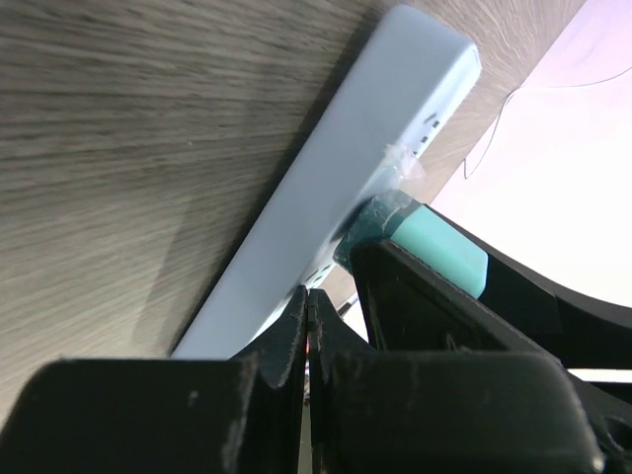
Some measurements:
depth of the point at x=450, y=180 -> ~74.1cm.
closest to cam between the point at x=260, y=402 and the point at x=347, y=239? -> The point at x=260, y=402.
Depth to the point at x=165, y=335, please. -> ~15.8cm.
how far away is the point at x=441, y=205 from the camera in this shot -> ~76.7cm.
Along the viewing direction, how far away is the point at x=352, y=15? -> ~11.1cm.
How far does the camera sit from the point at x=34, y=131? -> ~6.2cm.
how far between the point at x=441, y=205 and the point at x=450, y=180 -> ~5.5cm.
